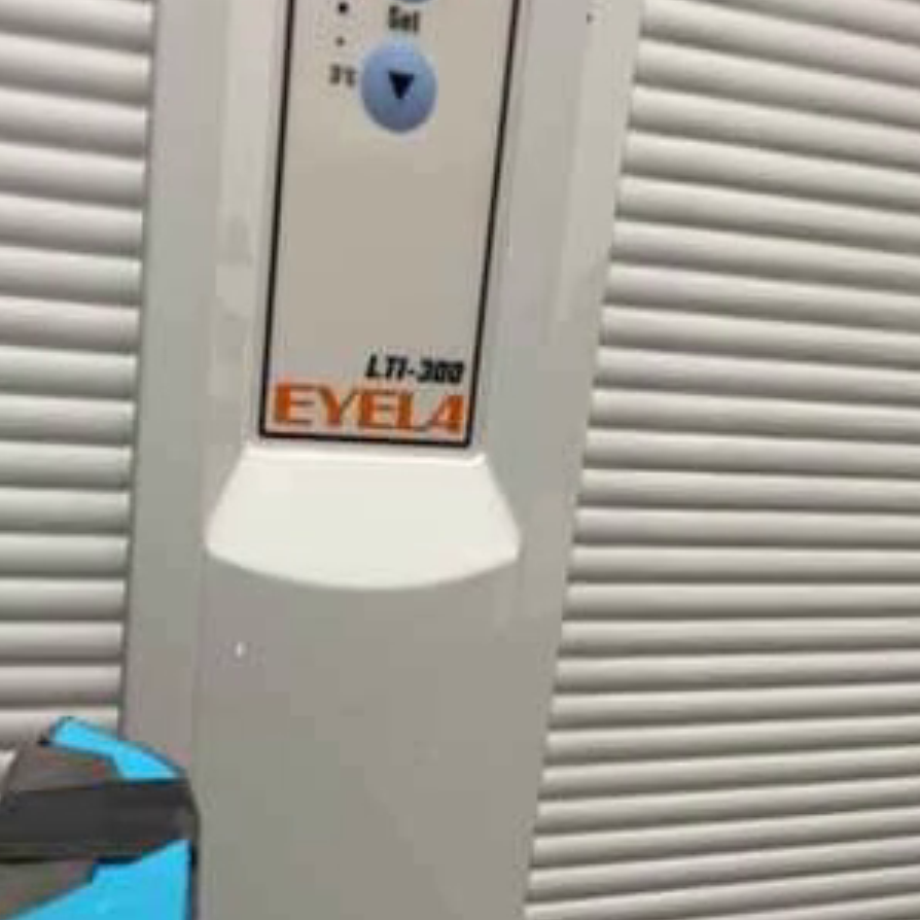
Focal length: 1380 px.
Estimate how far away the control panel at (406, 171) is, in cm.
23.9
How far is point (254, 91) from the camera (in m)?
0.216
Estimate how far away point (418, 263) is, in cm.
23.3
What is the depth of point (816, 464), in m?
0.273
